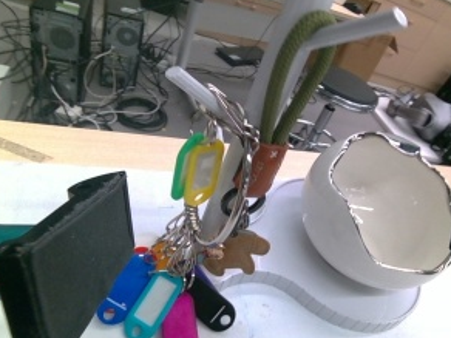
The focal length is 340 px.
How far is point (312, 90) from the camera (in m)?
0.16
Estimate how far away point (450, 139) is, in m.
2.24
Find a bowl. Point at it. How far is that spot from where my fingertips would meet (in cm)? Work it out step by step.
Where the fingertips would meet: at (286, 190), depth ≈ 11.4 cm
Bowl: at (377, 204), depth ≈ 33.8 cm
Forward = object depth - fingertip depth = 33.8 - 11.4 = 22.4 cm
Right of the fingertips ≈ 11.1 cm
Down from the fingertips ≈ 2.9 cm
Straight-line distance = √(forward² + right² + down²) = √(22.4² + 11.1² + 2.9²) = 25.2 cm
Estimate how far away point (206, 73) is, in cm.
198.7
